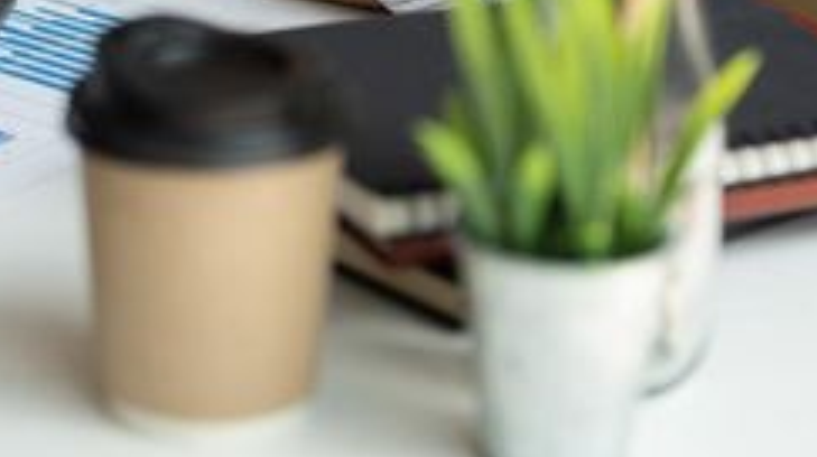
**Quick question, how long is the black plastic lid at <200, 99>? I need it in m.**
0.08m

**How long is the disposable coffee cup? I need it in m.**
0.12m

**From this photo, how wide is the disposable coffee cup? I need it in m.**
0.07m

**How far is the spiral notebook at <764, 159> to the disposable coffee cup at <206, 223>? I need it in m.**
0.25m

